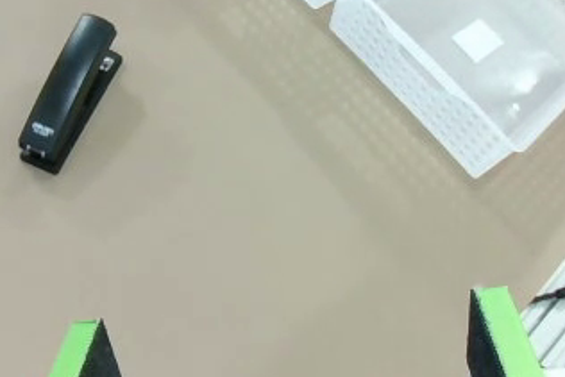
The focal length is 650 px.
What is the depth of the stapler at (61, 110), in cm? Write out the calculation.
True size: about 12.2 cm
Endpoints: (32, 164), (110, 21)
Apparent size = sqrt((110 - 32)^2 + (164 - 21)^2) = 163 px
Distance = focal length * true size / apparent size = 650 * 12.2 / 163 = 48.7 cm
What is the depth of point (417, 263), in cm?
48.8
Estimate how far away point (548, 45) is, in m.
0.63
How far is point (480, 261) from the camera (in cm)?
49.6
